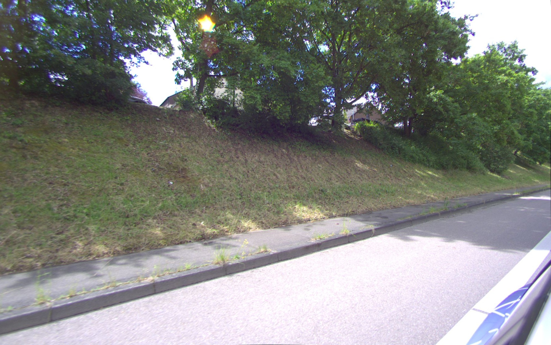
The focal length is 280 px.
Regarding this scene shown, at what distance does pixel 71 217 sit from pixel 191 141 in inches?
216

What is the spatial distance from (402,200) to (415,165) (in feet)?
31.5

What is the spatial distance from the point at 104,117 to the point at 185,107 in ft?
12.4

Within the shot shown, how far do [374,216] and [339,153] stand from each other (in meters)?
7.98

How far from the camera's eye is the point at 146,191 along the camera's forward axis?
274 inches

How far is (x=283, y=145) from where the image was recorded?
1370 cm

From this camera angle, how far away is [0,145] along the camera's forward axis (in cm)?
675

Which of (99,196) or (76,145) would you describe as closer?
(99,196)

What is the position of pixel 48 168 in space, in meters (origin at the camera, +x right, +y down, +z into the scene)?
(-5.14, -0.01, 6.56)

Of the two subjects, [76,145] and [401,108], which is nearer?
[76,145]

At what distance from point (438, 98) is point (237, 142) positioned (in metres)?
14.9

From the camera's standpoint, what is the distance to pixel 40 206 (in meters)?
5.42

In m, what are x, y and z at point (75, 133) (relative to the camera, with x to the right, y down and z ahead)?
(-5.77, -1.01, 8.36)

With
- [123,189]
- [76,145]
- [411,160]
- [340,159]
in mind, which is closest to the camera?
[123,189]

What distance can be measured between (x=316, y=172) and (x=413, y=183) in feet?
20.7

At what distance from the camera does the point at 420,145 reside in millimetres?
22511

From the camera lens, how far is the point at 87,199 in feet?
19.8

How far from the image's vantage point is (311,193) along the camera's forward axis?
969 centimetres

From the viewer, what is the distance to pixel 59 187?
613cm

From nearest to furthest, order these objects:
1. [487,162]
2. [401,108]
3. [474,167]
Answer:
[401,108] < [474,167] < [487,162]

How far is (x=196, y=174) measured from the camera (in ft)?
27.2

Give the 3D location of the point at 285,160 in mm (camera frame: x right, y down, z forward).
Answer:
(580, -338, 12005)

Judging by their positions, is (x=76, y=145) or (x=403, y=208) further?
(x=403, y=208)
